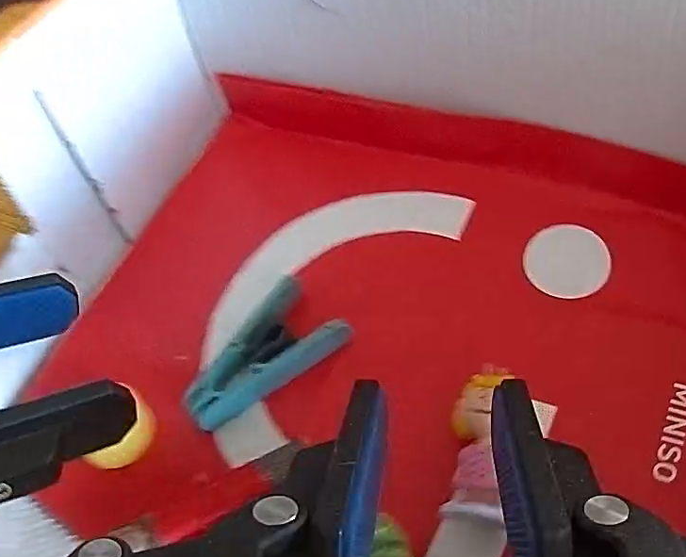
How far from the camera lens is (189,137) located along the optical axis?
0.885ft

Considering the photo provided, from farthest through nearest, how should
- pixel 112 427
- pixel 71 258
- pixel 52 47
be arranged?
pixel 71 258
pixel 52 47
pixel 112 427

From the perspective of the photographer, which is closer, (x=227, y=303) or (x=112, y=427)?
(x=112, y=427)

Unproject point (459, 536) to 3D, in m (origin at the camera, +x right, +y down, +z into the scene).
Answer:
(0.032, 0.076, 0.156)

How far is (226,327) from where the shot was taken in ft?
0.71

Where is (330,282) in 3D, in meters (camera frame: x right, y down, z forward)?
(-0.005, 0.001, 0.220)

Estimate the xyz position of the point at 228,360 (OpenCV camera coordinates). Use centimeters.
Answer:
(-3.9, 2.8, 19.5)

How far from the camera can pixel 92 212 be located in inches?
9.30

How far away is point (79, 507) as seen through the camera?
18.3cm

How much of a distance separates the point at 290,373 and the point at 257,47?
0.463 ft

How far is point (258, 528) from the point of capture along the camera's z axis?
7.7 centimetres

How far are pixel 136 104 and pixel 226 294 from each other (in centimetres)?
9.3

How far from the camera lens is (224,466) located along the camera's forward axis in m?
0.19

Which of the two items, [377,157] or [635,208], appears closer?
[635,208]

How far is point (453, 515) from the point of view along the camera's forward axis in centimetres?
16.1

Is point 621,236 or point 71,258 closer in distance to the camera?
point 621,236

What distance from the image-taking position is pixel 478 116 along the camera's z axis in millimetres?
212

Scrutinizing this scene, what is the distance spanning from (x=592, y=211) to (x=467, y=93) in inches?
2.59

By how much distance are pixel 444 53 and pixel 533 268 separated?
0.280 feet

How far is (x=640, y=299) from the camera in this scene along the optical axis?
0.605ft

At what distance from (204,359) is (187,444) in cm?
3.3

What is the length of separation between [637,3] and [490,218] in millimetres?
100

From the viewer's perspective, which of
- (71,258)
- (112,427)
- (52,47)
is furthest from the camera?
(71,258)
